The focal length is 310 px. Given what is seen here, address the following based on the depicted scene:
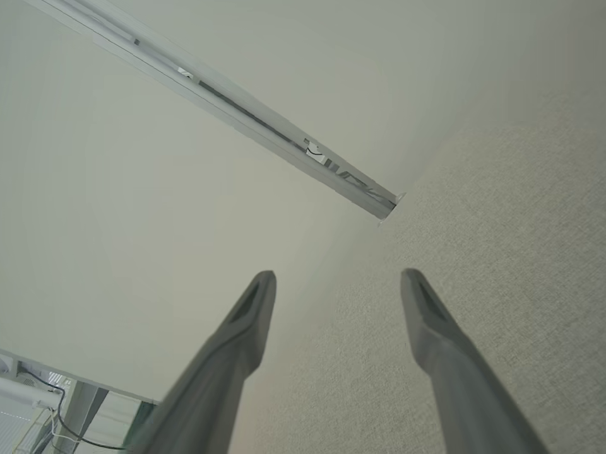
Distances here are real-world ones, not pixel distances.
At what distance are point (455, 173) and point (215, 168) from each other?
1.809ft

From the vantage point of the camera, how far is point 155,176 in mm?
763

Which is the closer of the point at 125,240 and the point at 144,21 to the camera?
the point at 144,21

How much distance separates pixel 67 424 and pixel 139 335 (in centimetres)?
53.9

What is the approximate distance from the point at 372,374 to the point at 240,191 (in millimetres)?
574

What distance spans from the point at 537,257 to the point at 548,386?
0.086 metres

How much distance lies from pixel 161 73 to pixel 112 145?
20.1 cm

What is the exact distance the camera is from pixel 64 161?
2.477ft

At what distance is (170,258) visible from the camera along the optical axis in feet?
2.803

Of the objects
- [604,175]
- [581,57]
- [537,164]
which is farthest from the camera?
[581,57]

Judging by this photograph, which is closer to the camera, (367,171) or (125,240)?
(367,171)

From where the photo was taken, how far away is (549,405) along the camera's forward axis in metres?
0.146

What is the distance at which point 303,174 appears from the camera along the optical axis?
2.444ft

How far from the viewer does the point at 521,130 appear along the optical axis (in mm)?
286

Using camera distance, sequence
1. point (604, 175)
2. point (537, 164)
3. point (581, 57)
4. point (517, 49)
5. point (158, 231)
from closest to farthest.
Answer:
point (604, 175) < point (537, 164) < point (581, 57) < point (517, 49) < point (158, 231)

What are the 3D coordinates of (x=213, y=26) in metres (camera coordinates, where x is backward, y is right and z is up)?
(-0.631, -0.168, 0.381)

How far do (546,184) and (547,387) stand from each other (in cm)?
15.2

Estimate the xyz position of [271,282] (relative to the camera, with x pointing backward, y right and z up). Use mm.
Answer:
(-99, -10, -18)

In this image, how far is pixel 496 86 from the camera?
38.2 cm

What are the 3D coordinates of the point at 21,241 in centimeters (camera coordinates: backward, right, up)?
(-84.3, -71.8, -3.8)

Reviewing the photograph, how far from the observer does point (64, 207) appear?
80.2 cm

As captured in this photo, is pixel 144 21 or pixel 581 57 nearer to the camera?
pixel 581 57

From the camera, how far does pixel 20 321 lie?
37.67 inches
